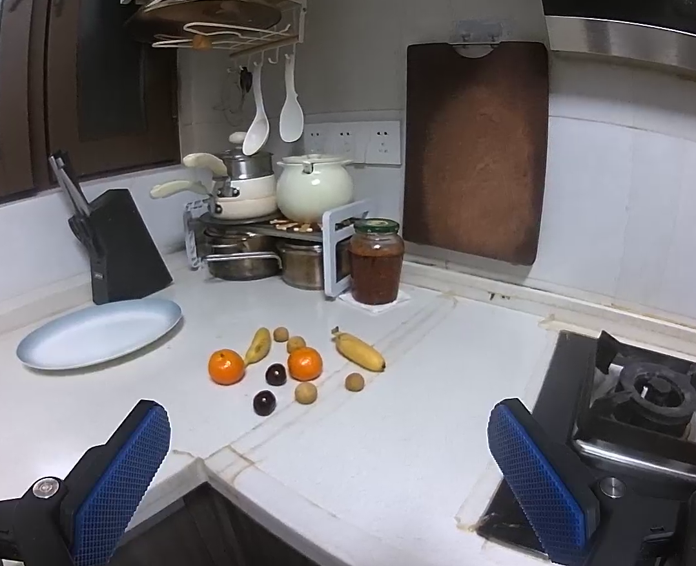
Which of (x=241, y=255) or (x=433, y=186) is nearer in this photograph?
(x=433, y=186)

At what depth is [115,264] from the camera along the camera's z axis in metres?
0.69

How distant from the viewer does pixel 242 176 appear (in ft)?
2.64

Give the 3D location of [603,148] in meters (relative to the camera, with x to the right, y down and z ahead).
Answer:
(0.424, -0.221, 0.532)

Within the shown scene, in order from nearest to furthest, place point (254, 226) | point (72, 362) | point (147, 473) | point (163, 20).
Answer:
point (147, 473)
point (72, 362)
point (163, 20)
point (254, 226)

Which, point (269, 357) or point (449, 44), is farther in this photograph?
point (449, 44)

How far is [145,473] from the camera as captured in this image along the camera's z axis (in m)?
0.09

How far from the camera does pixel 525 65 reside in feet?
1.80

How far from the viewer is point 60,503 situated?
0.188ft

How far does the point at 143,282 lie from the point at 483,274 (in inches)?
27.14

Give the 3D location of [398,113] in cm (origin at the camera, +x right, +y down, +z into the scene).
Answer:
(10.3, -33.5, 73.6)

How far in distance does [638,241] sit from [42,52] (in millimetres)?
1223

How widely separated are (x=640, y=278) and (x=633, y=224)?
0.10 m

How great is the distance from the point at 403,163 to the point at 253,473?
62.8 cm

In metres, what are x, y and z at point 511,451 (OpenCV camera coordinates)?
(0.044, 0.044, 0.093)

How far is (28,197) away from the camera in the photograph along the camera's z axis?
0.60m

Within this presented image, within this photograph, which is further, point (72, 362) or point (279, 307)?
point (279, 307)

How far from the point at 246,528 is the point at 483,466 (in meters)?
0.29

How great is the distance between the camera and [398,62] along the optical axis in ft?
2.29

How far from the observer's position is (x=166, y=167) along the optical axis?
2.958 feet

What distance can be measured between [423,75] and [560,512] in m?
0.74

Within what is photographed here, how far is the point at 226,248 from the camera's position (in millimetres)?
817

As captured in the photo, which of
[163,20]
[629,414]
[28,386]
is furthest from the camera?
[163,20]
